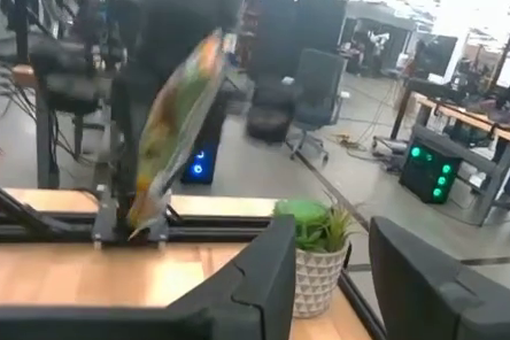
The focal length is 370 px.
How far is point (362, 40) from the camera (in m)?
4.752
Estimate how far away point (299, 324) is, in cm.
57.2
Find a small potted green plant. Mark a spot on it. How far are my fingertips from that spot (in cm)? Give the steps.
Where the fingertips would meet: at (331, 237), depth ~ 10.9 cm
Small potted green plant: at (324, 222), depth ~ 57.2 cm
Forward = object depth - fingertip depth = 57.2 - 10.9 = 46.3 cm
Right of the fingertips ~ 3.4 cm
Down from the fingertips ~ 5.5 cm
Total distance = sqrt(forward**2 + right**2 + down**2) = sqrt(46.3**2 + 3.4**2 + 5.5**2) = 46.7 cm
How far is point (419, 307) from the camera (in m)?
0.070
